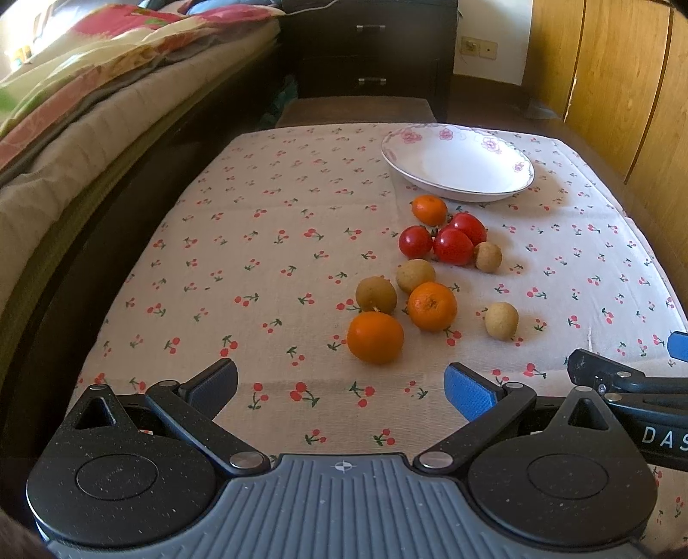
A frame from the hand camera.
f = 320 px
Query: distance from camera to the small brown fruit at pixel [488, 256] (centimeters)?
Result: 24.5 cm
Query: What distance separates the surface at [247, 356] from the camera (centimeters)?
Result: 21.4 cm
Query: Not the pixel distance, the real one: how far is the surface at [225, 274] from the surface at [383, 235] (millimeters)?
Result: 145 mm
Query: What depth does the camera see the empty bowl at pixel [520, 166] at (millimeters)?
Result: 329 mm
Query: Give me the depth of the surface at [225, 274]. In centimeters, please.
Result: 26.4 cm
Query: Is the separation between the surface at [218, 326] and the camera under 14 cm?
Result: Nope
